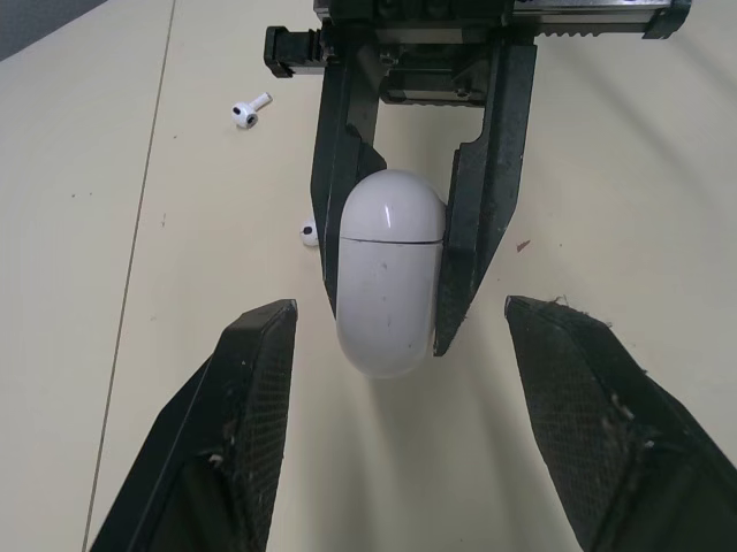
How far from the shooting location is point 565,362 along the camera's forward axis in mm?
76

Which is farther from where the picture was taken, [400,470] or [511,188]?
[400,470]

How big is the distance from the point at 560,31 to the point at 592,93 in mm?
125

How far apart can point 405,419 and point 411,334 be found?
94 millimetres

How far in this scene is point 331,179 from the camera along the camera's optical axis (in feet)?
0.391

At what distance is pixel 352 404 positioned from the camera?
0.189 m

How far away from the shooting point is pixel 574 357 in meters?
0.073

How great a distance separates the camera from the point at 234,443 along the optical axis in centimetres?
6.3

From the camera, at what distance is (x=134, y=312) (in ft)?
0.879

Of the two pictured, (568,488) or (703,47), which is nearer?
(568,488)

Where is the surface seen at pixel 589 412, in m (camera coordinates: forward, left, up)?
(0.068, -0.033, -0.021)

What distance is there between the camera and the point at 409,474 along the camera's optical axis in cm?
16.7

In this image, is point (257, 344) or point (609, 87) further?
point (609, 87)

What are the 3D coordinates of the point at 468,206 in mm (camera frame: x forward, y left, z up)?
(101, -22, 16)

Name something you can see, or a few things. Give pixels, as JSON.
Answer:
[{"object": "table", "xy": [645, 173]}]

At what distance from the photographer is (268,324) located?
84 mm

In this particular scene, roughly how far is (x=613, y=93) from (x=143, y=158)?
323 mm

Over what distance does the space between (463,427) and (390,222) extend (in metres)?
0.102
